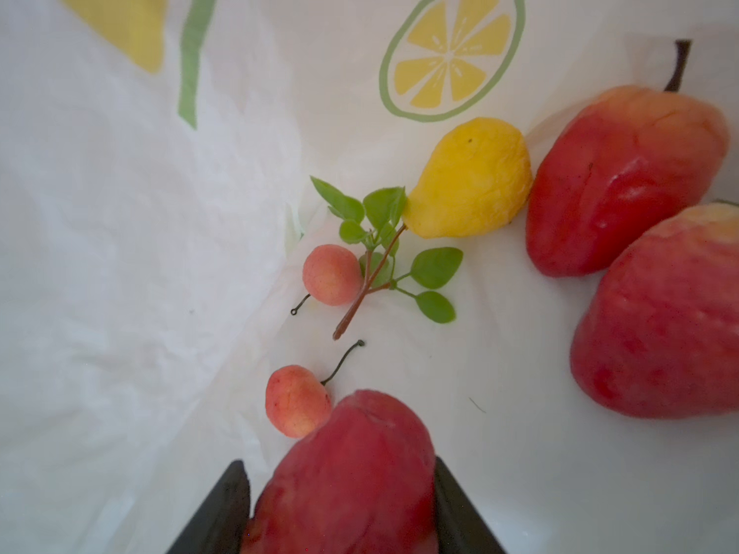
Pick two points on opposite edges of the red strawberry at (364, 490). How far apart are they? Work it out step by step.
Real span ≈ 3.8 cm
Opposite edges: (264, 490), (434, 490)
Span in pixels = 434 - 264 = 170 px
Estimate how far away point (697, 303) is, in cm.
9.5
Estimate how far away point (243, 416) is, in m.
0.27
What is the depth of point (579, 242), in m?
0.14
